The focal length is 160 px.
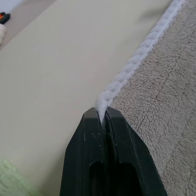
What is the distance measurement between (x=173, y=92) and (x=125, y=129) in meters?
0.056

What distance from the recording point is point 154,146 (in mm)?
91

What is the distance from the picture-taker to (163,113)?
0.332 ft

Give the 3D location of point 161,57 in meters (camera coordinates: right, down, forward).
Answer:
(0.048, -0.031, 0.126)

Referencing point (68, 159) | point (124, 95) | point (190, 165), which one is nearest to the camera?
point (68, 159)

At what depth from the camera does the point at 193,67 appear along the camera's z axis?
0.117 m

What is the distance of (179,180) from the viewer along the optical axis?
0.082 m

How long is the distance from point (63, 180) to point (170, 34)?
0.456 ft

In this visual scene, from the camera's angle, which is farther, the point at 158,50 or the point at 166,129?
the point at 158,50

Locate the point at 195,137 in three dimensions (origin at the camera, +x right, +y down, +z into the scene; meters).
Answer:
(0.054, 0.023, 0.094)

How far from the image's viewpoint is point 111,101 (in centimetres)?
10.6

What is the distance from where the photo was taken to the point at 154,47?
13.3 cm

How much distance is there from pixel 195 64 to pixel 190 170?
7.3 centimetres

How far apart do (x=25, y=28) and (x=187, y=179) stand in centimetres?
41.8

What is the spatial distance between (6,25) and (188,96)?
1.699ft

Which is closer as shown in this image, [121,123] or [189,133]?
[121,123]

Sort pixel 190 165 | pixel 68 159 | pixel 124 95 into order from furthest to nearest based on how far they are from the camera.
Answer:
1. pixel 124 95
2. pixel 190 165
3. pixel 68 159

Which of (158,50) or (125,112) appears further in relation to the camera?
(158,50)

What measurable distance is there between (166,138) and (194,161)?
0.017 m

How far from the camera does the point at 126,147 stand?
63 millimetres

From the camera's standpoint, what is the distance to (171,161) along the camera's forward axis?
8.8 cm

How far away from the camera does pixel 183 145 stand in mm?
92

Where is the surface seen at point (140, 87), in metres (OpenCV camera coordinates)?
(0.029, -0.007, 0.112)
